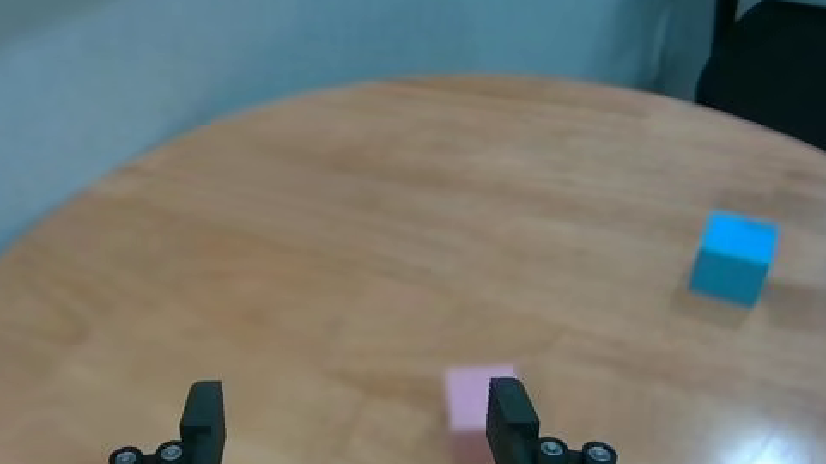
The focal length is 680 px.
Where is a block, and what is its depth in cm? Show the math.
Location: (739, 246)
Edge pixels: (723, 300), (746, 217)
Span in pixels = sqrt((746 - 723)**2 + (300 - 217)**2) = 86 px
Physical span ~ 4.3 cm
Distance from the camera = focal length * physical span / span in pixels = 680 * 4.3 / 86 = 34.0 cm
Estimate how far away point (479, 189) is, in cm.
42.9
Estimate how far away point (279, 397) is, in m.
0.33
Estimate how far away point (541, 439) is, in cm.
15.1
